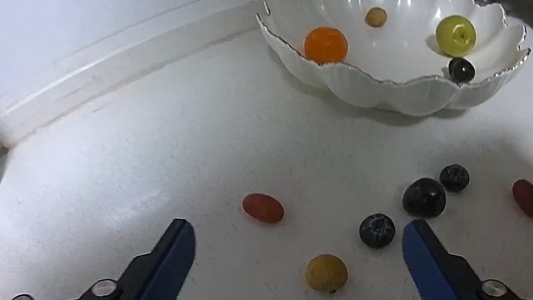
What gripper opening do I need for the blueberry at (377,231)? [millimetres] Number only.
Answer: 22
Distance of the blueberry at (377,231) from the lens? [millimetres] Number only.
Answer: 186
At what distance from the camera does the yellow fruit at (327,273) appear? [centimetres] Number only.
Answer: 16.3
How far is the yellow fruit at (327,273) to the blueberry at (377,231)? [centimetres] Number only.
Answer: 4.2
